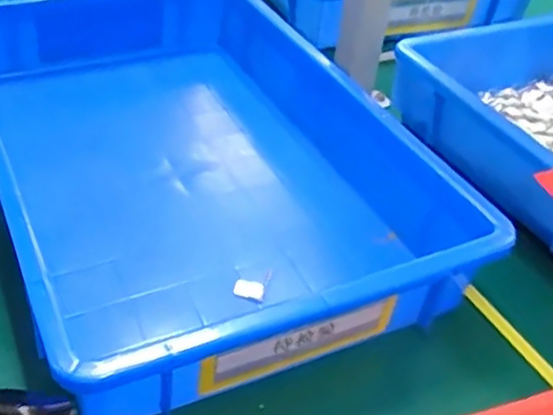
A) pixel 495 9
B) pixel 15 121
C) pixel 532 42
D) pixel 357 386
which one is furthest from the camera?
pixel 495 9

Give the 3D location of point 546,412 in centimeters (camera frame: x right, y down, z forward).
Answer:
(13.7, 10.5, 36.3)

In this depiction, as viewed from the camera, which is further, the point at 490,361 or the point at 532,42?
the point at 532,42

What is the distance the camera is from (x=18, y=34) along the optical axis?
58.7cm

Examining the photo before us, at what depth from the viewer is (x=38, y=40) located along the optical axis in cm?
60.5

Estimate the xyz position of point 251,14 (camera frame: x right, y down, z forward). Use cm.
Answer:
(-2.6, -19.3, 66.0)

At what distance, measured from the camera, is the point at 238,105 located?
65.9 cm

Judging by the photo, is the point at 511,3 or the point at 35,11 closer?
the point at 35,11

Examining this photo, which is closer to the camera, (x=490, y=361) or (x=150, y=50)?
(x=490, y=361)

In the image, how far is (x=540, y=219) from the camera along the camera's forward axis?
50.8 cm

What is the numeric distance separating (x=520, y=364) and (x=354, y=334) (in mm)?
105

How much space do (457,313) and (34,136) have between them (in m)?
0.381

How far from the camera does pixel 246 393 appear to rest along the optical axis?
1.307ft

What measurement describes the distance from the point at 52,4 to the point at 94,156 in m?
0.148

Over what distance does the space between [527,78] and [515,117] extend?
0.336 ft

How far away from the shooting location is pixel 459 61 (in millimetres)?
632

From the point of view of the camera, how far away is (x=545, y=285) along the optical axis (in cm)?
68.0

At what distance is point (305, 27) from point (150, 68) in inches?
6.73

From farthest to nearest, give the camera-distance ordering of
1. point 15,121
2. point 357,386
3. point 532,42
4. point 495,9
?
point 495,9, point 532,42, point 15,121, point 357,386

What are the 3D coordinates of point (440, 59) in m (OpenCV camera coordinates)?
(0.147, -0.135, 0.621)

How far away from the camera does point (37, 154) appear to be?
575 mm

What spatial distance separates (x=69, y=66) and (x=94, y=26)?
0.047m

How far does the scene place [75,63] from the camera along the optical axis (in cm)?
63.9
